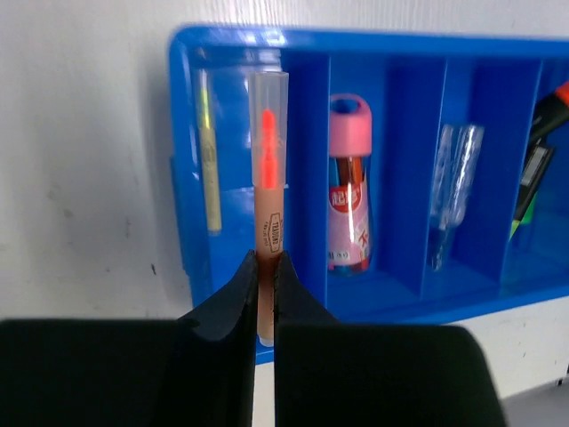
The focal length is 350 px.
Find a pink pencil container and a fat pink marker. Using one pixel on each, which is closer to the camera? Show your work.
Pink pencil container: pixel (350, 113), depth: about 24.3 cm
Fat pink marker: pixel (268, 84), depth: about 11.0 cm
Compare the depths: 11.0 < 24.3
Answer: fat pink marker
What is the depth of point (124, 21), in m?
0.22
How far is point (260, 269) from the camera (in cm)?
12.1
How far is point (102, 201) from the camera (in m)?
0.25
